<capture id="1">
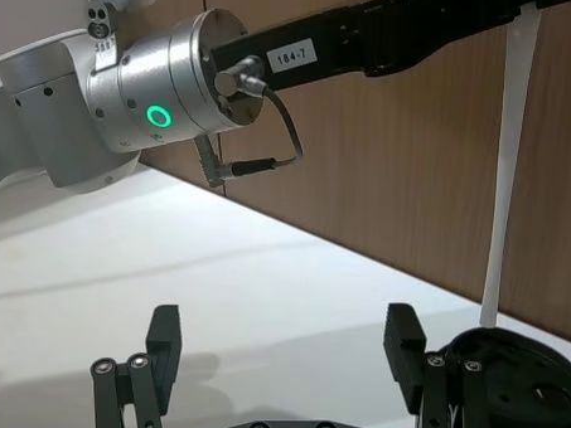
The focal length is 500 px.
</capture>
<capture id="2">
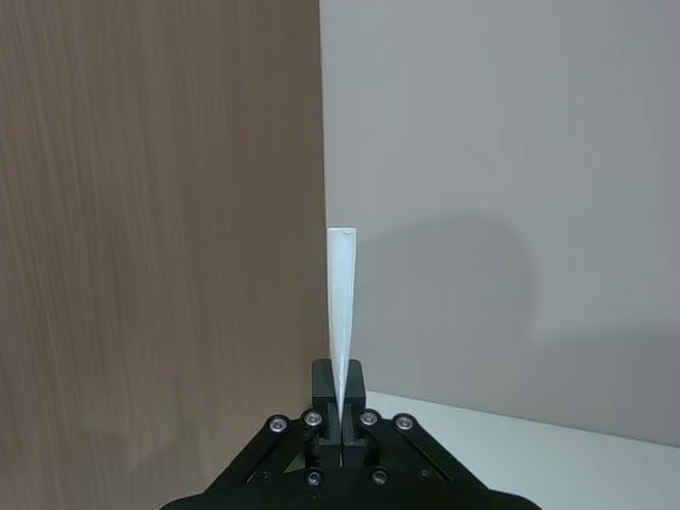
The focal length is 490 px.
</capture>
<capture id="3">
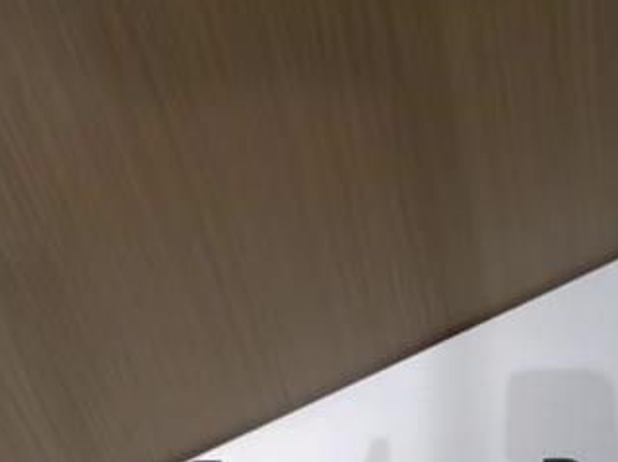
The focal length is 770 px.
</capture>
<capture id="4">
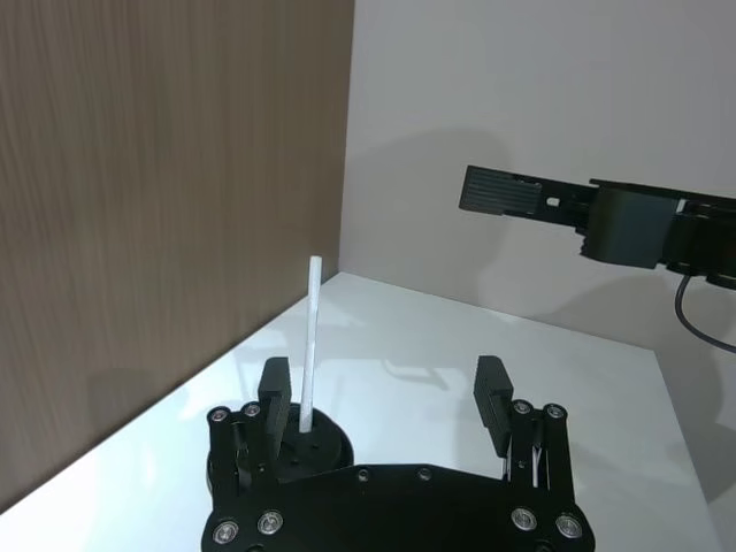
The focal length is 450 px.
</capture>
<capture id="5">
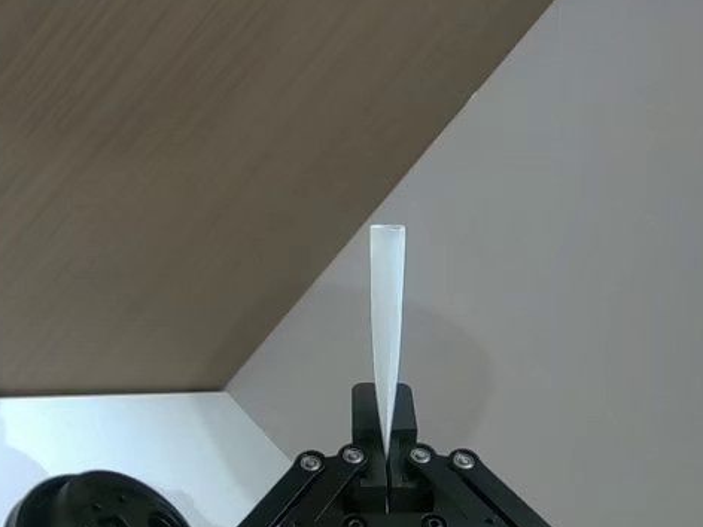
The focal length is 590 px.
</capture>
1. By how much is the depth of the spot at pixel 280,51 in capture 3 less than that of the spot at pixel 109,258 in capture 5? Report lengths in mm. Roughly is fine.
79 mm.
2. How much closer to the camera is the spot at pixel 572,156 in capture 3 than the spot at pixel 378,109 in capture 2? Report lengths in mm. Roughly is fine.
142 mm.
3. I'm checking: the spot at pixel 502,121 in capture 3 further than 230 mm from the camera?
Yes.
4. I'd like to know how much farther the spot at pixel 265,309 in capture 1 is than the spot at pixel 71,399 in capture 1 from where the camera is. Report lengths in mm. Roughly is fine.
100 mm.
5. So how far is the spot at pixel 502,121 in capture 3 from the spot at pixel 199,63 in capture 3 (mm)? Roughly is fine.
169 mm.
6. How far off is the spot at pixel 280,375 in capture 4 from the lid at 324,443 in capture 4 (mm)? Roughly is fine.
128 mm.
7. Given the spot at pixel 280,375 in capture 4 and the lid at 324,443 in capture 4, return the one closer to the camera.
The spot at pixel 280,375 in capture 4.
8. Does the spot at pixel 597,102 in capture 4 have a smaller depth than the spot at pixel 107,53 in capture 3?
No.
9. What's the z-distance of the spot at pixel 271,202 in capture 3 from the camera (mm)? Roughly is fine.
375 mm.
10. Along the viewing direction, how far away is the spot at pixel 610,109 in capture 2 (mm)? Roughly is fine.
510 mm.
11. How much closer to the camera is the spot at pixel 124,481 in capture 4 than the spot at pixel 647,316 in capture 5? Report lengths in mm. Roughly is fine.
232 mm.
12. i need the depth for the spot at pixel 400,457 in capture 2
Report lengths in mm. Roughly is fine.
146 mm.
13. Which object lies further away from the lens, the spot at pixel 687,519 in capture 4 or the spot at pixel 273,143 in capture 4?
The spot at pixel 273,143 in capture 4.
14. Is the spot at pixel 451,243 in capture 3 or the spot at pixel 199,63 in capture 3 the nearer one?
The spot at pixel 199,63 in capture 3.
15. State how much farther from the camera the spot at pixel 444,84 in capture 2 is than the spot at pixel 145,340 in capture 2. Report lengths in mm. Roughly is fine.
206 mm.
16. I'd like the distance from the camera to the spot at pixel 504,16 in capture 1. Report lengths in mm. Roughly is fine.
188 mm.
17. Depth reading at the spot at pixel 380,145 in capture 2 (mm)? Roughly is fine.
601 mm.
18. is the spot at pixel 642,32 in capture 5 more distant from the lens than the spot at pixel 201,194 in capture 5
Yes.
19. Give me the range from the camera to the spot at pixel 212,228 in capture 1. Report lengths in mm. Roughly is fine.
680 mm.
